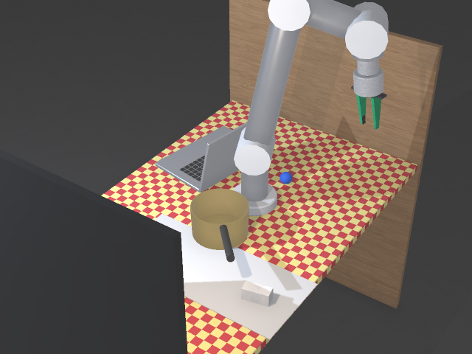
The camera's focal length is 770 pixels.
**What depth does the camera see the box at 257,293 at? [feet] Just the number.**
6.6

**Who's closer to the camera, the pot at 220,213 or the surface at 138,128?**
pot at 220,213

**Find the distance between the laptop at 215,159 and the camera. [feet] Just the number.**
7.8

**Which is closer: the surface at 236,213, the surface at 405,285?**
surface at 236,213

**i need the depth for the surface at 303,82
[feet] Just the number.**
8.7

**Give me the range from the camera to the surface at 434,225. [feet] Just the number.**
11.0

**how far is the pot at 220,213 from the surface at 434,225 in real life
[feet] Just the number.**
4.5

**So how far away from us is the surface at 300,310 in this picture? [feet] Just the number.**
9.6

